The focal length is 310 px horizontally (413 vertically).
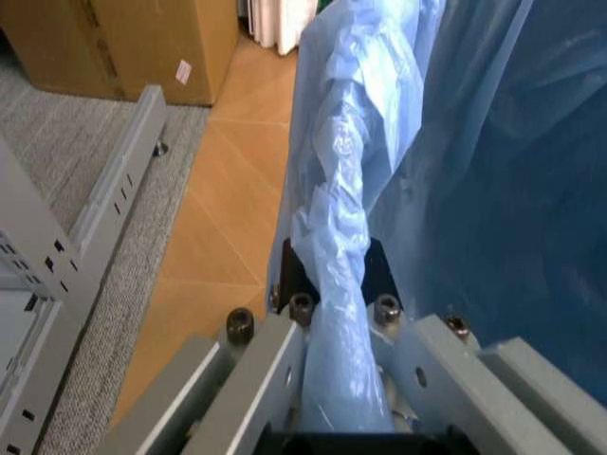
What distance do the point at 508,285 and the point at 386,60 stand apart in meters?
0.169

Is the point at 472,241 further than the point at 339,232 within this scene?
Yes

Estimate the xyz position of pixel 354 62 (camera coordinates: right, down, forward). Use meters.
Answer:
(0.017, -0.042, 0.103)

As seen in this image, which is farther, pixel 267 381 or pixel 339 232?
pixel 339 232

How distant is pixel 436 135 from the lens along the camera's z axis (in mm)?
194

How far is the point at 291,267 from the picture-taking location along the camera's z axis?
0.108 meters

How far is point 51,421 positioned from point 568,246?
0.621m

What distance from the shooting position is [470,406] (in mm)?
64

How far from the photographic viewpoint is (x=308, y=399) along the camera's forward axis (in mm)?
84

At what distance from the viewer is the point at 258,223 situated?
64.9 centimetres

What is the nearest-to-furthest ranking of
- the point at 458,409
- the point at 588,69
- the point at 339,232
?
the point at 458,409 → the point at 339,232 → the point at 588,69

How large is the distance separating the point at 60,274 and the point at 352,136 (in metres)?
0.503

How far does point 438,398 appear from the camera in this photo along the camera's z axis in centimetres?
7.5

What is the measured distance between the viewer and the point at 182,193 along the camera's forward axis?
686mm

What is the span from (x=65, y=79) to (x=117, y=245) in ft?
1.605

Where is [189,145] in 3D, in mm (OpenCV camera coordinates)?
(-285, -159, 771)

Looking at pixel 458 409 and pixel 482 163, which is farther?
pixel 482 163

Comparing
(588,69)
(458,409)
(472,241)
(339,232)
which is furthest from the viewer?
(472,241)

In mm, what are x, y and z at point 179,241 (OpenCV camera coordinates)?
(-249, 17, 620)

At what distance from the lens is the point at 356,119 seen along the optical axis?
0.339 ft

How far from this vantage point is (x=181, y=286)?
567 millimetres

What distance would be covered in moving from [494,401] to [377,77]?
0.261 ft

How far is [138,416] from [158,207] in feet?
2.171
